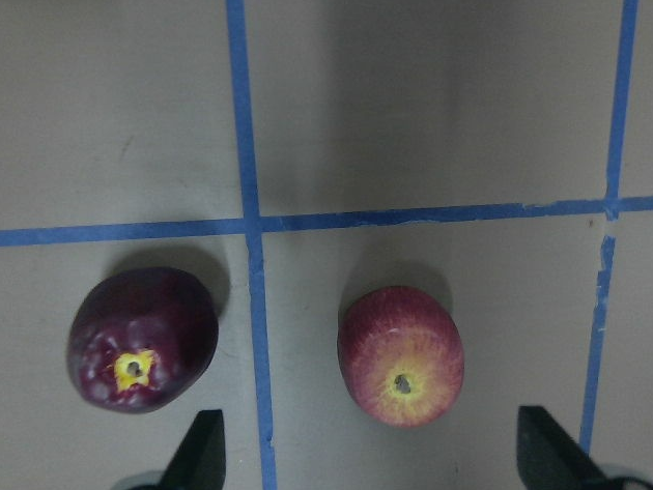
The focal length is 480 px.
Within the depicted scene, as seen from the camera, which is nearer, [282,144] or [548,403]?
[282,144]

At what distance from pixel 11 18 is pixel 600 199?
0.370 meters

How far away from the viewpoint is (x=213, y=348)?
10.86 inches

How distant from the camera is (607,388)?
358 millimetres

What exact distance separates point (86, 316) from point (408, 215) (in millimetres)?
193

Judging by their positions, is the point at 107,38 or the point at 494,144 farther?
the point at 494,144

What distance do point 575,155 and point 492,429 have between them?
20.4 cm

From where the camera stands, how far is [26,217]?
0.285m

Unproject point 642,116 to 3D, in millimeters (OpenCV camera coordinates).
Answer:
(204, -83, 308)

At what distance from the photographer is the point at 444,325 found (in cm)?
27.2

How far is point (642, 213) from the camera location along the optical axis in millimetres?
325

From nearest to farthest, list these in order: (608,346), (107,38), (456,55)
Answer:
(107,38)
(456,55)
(608,346)

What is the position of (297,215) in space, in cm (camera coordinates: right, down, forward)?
(-1.8, -1.8, 30.1)

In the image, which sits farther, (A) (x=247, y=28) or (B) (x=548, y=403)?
(B) (x=548, y=403)

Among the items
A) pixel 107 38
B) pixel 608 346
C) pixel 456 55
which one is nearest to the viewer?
pixel 107 38

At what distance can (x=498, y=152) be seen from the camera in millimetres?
304

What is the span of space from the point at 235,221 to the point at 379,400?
137 millimetres

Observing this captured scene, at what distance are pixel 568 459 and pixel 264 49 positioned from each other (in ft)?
0.815

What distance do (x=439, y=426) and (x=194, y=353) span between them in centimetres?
19.7

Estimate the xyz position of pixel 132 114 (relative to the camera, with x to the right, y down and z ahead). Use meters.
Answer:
(-0.112, -0.075, 0.277)

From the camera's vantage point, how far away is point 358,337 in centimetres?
27.2

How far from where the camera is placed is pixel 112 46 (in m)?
0.268

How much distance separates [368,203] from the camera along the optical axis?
0.304 m
